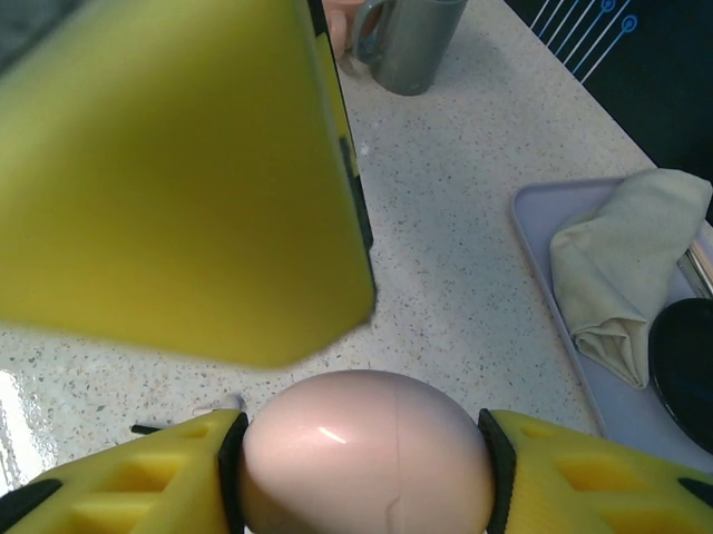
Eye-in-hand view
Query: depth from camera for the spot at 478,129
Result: 19.7 inches
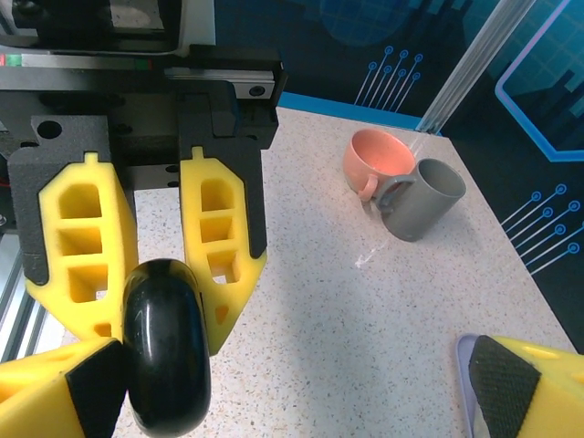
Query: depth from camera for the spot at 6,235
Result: 15.8 inches
